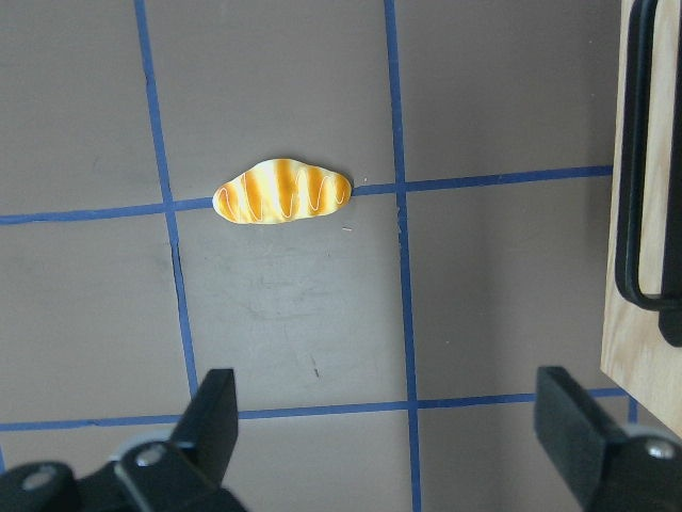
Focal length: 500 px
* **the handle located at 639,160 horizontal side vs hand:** right
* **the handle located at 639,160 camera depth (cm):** 26.3
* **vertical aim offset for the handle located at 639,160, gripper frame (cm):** up: 6.5
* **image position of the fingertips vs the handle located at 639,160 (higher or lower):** lower
